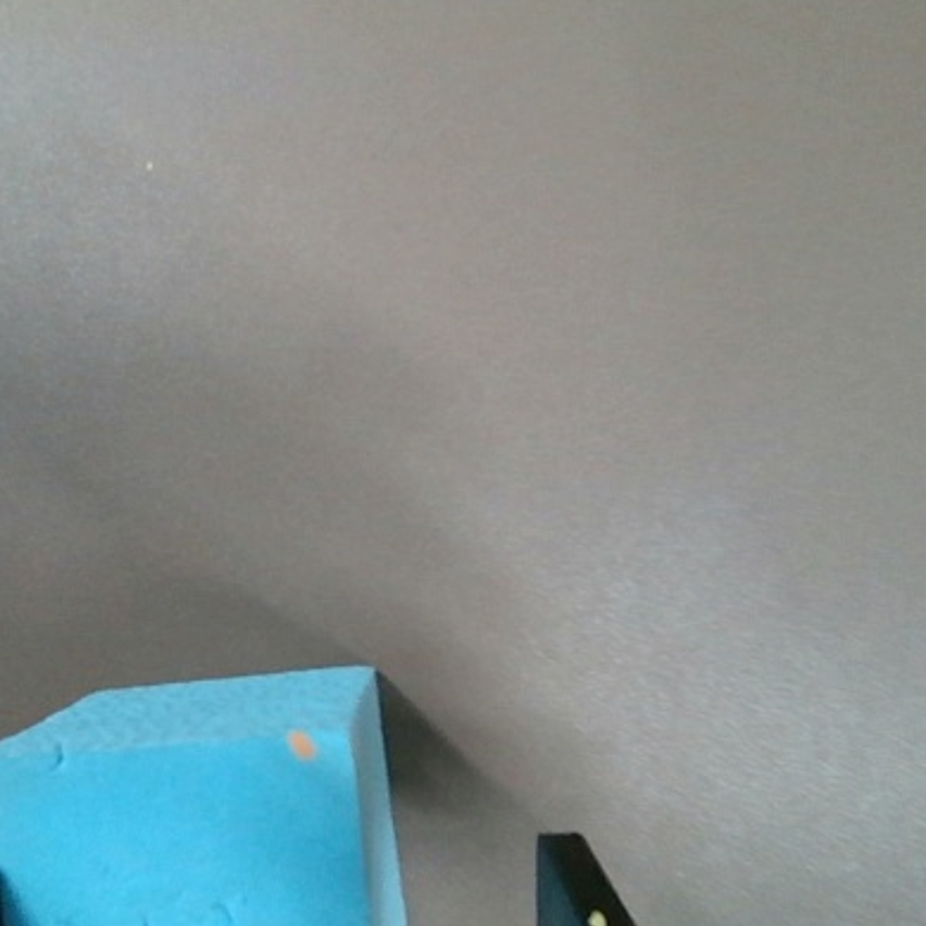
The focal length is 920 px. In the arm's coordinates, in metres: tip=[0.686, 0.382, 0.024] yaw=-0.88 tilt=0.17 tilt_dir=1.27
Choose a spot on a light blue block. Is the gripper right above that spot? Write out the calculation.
Light blue block: at (186, 877)
Spot straight below the gripper: (268, 848)
Error right in the image ~ -0.008 m
Error up in the image ~ 0.005 m, ignoring height (the point only appears below the landing spot because of the viewpoint)
Image right, in the arm's axes = (cos(yaw), sin(yaw)) = (cos(-0.88), sin(-0.88)) = (0.637, -0.771)
Image up, in the arm's axes = (-sin(yaw), cos(yaw)) = (0.771, 0.637)
Move = error right * image right + error up * image up = -0.008 * (0.637, -0.771) + 0.005 * (0.771, 0.637) = (-0.001, 0.009) m
Target = tip + move = (0.686, 0.382) + (-0.001, 0.009) = (0.685, 0.391) m
Length of the move = sqrt((-0.001)**2 + 0.009**2) = 0.009 m
Lined up (within 0.02 m)? 0.009 < 0.02, so yes
